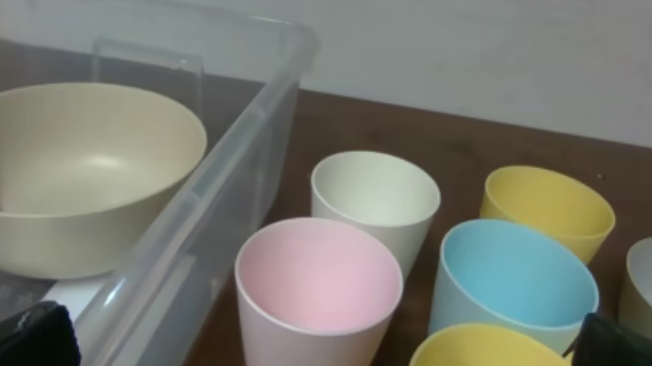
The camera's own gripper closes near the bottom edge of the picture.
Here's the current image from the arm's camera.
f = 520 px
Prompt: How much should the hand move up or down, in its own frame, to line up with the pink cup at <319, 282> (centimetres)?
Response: 10.7 cm down

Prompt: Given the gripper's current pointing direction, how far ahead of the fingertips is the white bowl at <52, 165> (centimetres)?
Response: 26.8 cm

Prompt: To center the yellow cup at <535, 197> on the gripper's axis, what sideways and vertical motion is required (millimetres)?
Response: 145 mm to the right / 97 mm down

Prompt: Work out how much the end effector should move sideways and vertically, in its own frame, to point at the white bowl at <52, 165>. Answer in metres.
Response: 0.194 m to the left / 0.088 m down

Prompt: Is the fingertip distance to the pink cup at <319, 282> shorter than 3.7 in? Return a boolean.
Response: false

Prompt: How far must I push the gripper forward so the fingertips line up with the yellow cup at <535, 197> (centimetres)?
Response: 23.9 cm

